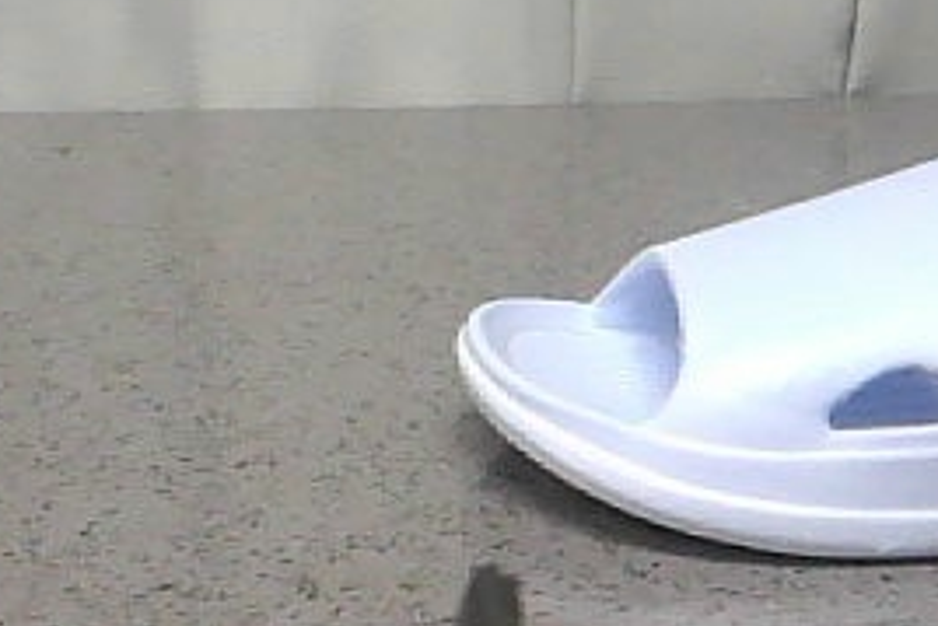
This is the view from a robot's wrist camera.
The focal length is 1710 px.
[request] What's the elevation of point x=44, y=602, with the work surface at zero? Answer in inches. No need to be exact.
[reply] roughly 0 in
